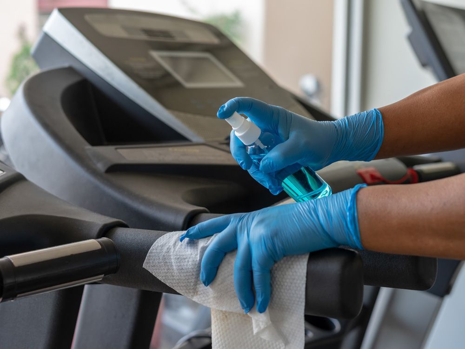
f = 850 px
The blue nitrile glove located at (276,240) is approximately 3.8 in in width.
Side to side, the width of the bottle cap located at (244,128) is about 1.0 in.
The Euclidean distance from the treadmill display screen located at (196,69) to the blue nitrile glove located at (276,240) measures 27.8 in.
